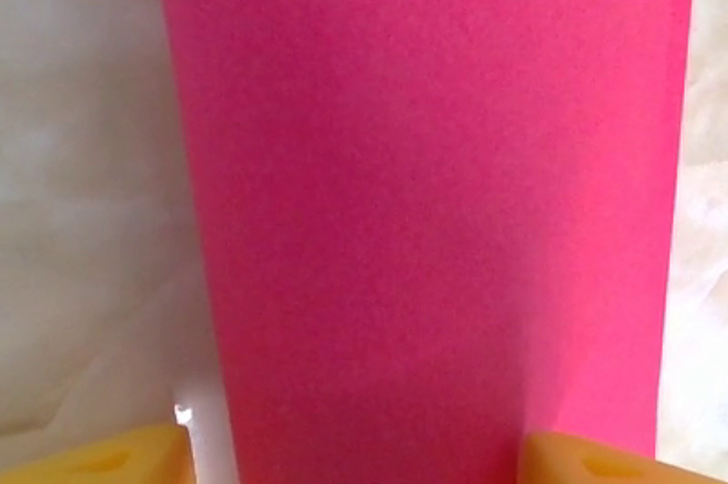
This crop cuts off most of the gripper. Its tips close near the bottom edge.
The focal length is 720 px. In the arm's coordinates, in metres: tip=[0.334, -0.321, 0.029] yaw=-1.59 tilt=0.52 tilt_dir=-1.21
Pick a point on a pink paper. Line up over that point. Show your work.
Pink paper: at (463, 304)
Spot straight below the gripper: (358, 462)
Error right in the picture ~ 0.014 m
Error up in the picture ~ 0.020 m
Picture right, in the arm's axes = (cos(yaw), sin(yaw)) = (cos(-1.59), sin(-1.59)) = (-0.019, -1.000)
Picture up, in the arm's axes = (-sin(yaw), cos(yaw)) = (1.000, -0.019)
Move = error right * picture right + error up * picture up = 0.014 * (-0.019, -1.000) + 0.020 * (1.000, -0.019) = (0.020, -0.014) m
Target = tip + move = (0.334, -0.321) + (0.020, -0.014) = (0.354, -0.335) m
Distance to move = sqrt(0.020**2 + (-0.014)**2) = 0.024 m
Already lined up (within 0.02 m)? 0.024 >= 0.02, so no
